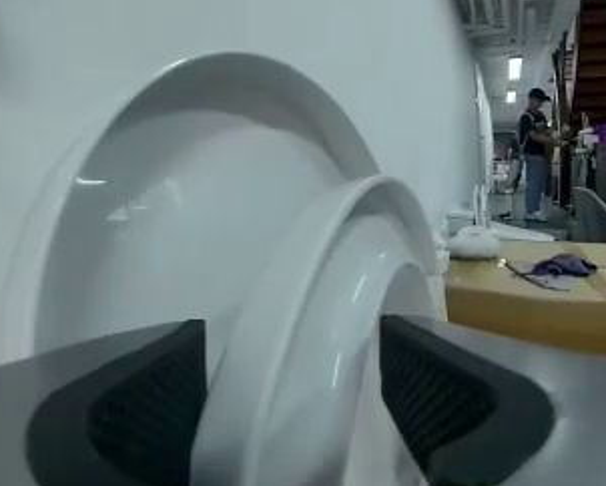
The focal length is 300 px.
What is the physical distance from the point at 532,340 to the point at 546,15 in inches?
153.71

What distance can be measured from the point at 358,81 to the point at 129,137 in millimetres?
696

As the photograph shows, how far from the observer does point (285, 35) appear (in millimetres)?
445

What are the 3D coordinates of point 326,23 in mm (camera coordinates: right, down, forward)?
(54, -464, 536)

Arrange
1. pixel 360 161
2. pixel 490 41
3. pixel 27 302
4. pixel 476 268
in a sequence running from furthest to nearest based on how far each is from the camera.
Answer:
pixel 490 41 → pixel 476 268 → pixel 360 161 → pixel 27 302

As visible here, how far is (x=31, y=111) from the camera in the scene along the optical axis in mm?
200

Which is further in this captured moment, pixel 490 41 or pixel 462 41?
pixel 490 41

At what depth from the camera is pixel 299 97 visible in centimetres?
21.2

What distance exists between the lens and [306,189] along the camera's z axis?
24.1 cm

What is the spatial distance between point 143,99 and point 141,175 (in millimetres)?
34

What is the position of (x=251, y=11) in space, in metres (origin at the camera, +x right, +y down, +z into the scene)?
(-0.079, -0.356, 0.378)

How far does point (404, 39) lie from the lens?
926 millimetres

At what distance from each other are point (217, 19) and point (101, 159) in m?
0.37

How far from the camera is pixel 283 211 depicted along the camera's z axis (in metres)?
0.22

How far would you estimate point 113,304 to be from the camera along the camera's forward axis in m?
0.12

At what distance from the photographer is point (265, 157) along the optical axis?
0.20 m

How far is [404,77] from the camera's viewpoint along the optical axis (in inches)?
36.89

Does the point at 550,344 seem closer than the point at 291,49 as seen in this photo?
No

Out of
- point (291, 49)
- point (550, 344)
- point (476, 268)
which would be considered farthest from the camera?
point (476, 268)

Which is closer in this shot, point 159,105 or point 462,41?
point 159,105

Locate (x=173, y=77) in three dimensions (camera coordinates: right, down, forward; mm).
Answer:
(-56, -70, 110)

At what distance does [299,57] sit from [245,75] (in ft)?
1.33

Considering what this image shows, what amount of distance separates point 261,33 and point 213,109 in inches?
14.06
